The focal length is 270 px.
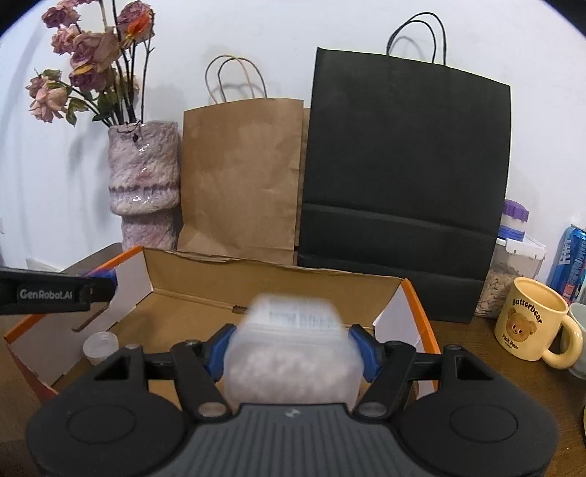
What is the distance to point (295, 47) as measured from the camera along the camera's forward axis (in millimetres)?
329

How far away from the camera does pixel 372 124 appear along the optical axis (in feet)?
0.881

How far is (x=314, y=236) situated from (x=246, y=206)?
0.114 meters

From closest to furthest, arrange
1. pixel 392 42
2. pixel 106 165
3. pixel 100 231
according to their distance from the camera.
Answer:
pixel 392 42 → pixel 106 165 → pixel 100 231

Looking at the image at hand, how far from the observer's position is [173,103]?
40.4 centimetres

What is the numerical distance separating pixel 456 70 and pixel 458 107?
0.164 feet

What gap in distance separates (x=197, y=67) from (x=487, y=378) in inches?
21.39

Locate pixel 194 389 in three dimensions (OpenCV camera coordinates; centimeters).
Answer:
(-2.6, 3.3, 6.3)

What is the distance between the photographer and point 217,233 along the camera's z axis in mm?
406

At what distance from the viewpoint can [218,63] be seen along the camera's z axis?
14.17 inches

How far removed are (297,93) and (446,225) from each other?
0.292 meters

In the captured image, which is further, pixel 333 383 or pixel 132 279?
pixel 132 279

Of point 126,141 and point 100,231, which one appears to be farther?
point 100,231

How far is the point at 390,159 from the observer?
0.911ft

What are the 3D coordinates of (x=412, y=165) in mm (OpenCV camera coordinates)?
(134, -112, 273)

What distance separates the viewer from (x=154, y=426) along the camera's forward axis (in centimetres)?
4.5

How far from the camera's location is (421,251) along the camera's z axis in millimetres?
304

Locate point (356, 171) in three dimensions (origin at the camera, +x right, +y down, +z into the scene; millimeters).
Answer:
(71, -105, 292)

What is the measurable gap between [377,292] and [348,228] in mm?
83

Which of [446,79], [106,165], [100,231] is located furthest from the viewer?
[100,231]

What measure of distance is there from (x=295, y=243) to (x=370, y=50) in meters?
0.326

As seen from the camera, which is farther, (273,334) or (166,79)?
(166,79)

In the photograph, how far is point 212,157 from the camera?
376mm
